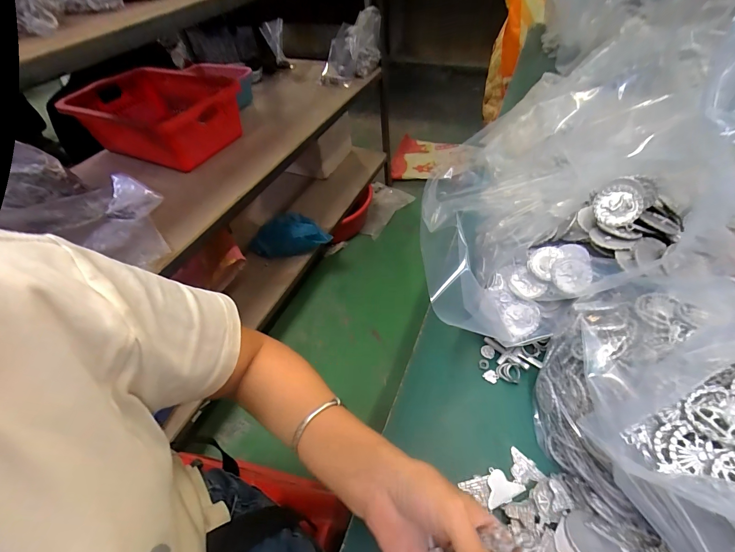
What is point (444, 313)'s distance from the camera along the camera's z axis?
0.915ft

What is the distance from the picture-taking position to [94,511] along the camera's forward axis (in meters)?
0.17

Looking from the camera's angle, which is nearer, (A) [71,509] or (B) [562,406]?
(A) [71,509]

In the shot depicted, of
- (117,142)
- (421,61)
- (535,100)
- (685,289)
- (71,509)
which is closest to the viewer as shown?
(71,509)

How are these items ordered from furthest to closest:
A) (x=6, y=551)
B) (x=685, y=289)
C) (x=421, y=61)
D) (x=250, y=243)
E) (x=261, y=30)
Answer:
(x=421, y=61) > (x=261, y=30) > (x=250, y=243) > (x=685, y=289) > (x=6, y=551)

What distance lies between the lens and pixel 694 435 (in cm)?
19.1

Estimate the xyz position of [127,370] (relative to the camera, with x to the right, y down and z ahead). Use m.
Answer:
(-0.147, 0.058, 0.200)

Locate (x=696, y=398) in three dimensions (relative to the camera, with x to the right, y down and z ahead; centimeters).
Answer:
(20.0, 7.4, 19.8)

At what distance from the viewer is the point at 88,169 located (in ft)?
2.79

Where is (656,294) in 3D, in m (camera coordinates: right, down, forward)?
(0.248, 0.015, 0.280)

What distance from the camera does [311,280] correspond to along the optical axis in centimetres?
138.5

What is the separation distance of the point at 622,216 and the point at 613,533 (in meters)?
0.27

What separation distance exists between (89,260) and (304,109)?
962 millimetres

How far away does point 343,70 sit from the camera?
46.41 inches

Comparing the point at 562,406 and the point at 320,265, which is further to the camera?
the point at 320,265

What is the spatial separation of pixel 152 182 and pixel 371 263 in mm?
812

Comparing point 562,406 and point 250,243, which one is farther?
point 250,243

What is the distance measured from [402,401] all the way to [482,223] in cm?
27.4

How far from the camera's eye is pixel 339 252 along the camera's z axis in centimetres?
140.9

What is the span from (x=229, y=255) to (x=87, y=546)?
2.792ft

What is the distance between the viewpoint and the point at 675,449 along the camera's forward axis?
19.4cm

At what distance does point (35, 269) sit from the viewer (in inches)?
6.51

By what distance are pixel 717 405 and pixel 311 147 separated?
140.0cm
